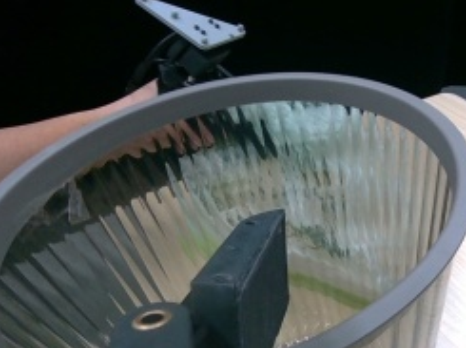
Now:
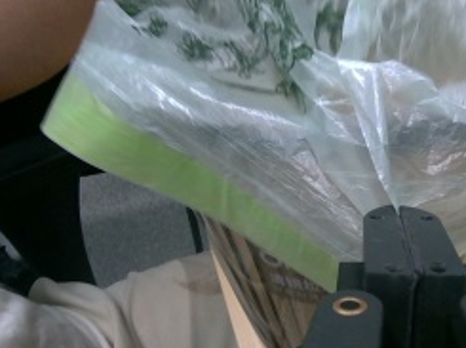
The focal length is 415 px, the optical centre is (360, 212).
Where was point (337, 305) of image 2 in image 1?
on the gripper
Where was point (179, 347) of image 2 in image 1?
out of view
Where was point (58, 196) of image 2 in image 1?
out of view
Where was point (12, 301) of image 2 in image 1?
out of view
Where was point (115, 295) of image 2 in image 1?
out of view
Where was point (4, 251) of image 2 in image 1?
out of view
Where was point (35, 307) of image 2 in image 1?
out of view
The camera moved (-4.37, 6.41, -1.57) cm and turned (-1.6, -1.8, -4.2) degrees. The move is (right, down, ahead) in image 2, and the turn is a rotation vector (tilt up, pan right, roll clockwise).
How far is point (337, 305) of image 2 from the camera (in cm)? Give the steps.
In image 1: it moves with the camera, so can't triangulate
Estimated depth ≈ 7.3 cm
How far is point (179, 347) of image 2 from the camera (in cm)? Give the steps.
In image 1: out of view, so can't triangulate
Estimated depth ≈ 43.8 cm
